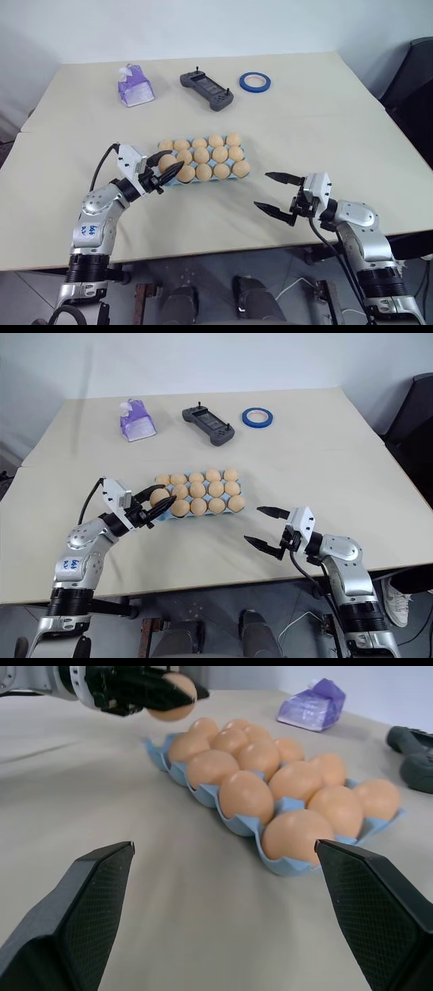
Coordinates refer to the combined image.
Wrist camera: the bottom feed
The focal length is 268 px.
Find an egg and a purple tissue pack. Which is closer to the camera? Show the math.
Egg: pixel (170, 715), depth ~ 26.7 cm
Purple tissue pack: pixel (313, 705), depth ~ 52.8 cm
Comparison: 26.7 < 52.8
Closer: egg
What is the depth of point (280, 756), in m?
0.271
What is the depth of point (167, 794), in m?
0.272
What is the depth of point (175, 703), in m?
0.251
